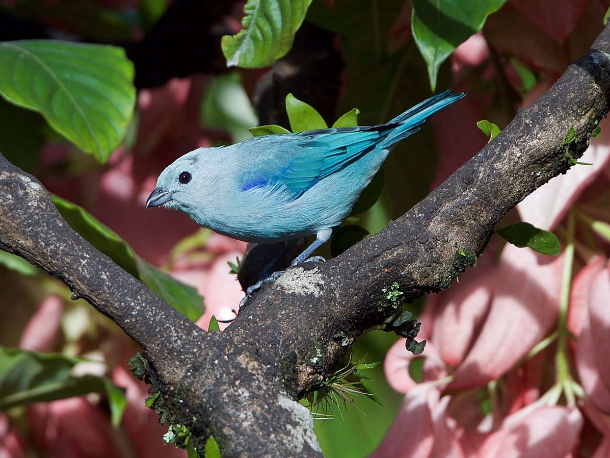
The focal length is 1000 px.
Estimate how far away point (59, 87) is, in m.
0.516
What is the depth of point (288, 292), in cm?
38.0
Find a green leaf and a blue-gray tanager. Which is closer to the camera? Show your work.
Green leaf: at (59, 84), depth ~ 51.7 cm
Blue-gray tanager: at (285, 180), depth ~ 46.5 cm
Compare the depths: 46.5 < 51.7
Closer to the camera: blue-gray tanager
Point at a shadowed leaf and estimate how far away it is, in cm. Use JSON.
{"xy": [4, 385], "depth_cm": 57.9}
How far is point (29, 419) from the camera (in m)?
0.665
